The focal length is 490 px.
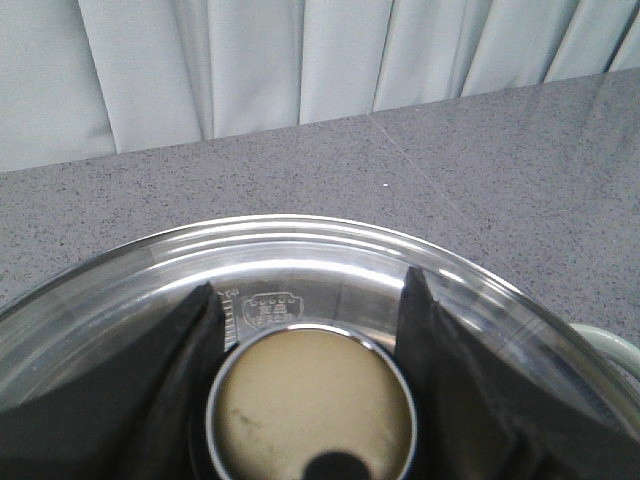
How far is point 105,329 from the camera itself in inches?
6.95

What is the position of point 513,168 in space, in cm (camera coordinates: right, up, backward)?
(19.9, 5.1, -50.8)

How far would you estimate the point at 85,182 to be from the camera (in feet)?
1.44

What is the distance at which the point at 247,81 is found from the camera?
1.590ft

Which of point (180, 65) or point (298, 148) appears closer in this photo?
point (180, 65)

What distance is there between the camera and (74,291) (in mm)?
178

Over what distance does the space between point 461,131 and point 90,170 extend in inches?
15.25

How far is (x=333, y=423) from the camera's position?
0.09 meters

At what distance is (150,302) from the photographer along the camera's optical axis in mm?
185

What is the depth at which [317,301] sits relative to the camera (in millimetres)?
205

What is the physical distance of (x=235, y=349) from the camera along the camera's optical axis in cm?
10.6

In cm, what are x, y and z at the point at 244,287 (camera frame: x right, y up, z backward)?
(-3.1, -2.8, -19.6)

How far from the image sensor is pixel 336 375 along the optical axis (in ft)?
0.33

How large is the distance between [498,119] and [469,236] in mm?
222

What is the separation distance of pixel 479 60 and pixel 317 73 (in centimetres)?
21.3

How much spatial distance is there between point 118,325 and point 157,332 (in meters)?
0.10

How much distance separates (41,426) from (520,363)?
0.16 meters

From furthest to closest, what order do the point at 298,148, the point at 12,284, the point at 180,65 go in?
the point at 298,148
the point at 180,65
the point at 12,284

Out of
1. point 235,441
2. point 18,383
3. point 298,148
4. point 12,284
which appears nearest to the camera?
point 235,441

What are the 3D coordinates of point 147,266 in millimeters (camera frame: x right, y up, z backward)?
(-67, -19, -190)

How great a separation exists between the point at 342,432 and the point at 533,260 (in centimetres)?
36.0

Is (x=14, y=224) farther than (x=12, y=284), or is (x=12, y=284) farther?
(x=14, y=224)

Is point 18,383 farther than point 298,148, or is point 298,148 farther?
point 298,148
